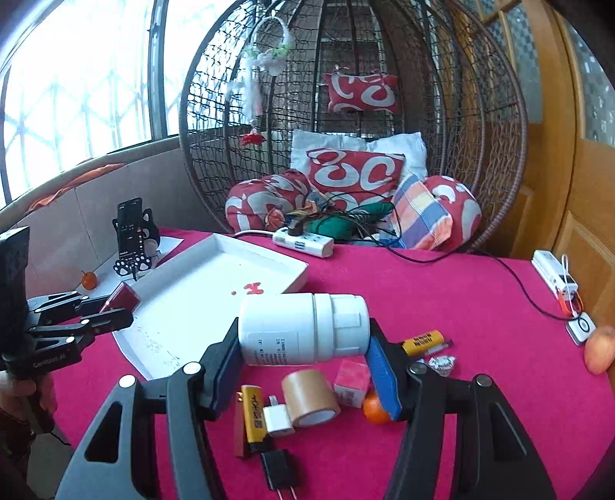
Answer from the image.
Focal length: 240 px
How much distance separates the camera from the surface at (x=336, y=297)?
11.0 centimeters or so.
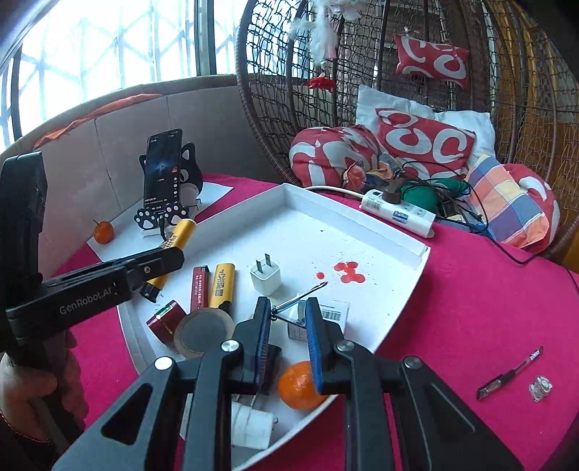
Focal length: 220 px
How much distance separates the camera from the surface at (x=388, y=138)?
61.5 centimeters or so.
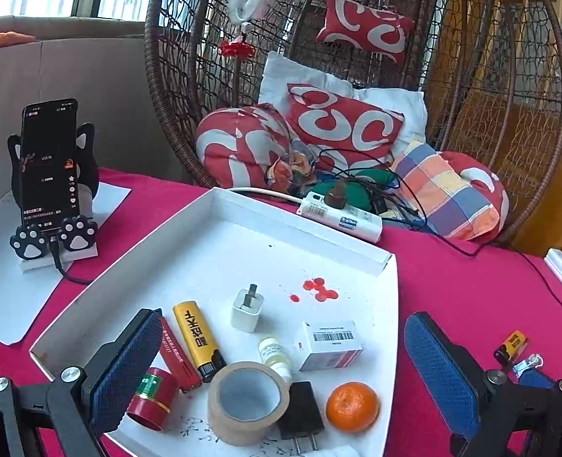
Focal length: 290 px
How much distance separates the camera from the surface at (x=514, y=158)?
59.5 centimeters or so.
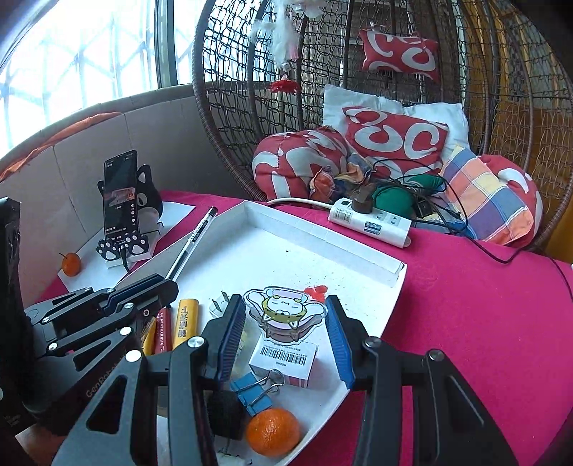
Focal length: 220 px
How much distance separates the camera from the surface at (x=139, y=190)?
31.1 centimeters or so.
